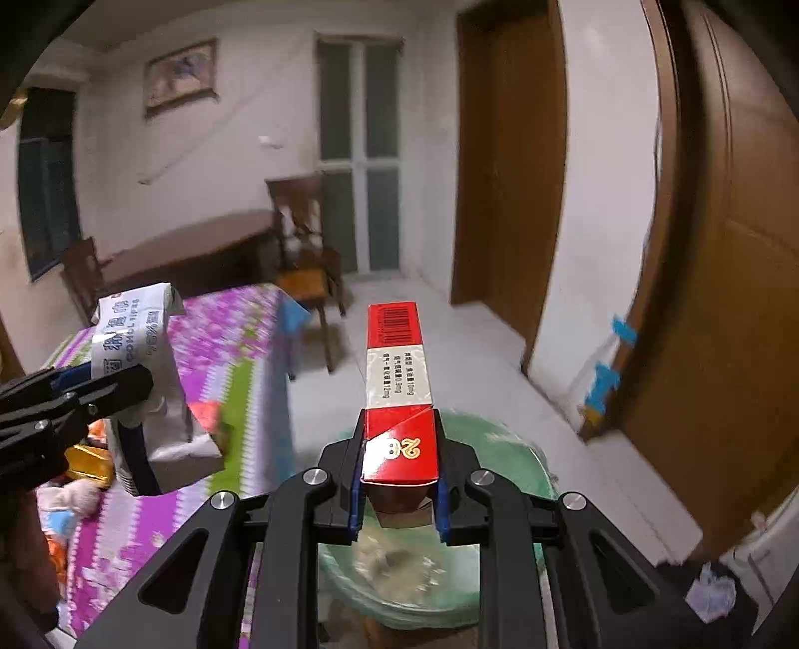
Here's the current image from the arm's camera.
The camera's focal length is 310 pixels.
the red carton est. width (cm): 2.3
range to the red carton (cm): 9.1
